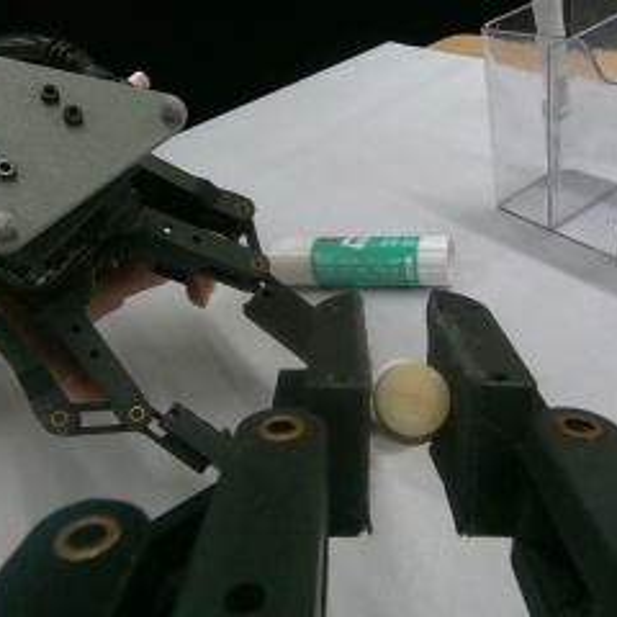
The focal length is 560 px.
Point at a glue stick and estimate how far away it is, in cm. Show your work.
Pixel: (330, 260)
Opposite edges: (361, 237), (361, 284)
Apparent span = 284 − 237 = 47 px
Real span ≈ 2.3 cm
Depth = focal length × real span ÷ apparent span = 560 × 2.3 ÷ 47 = 27.4 cm
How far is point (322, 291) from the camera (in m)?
0.303
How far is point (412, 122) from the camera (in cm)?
44.6
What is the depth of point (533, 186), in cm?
28.8
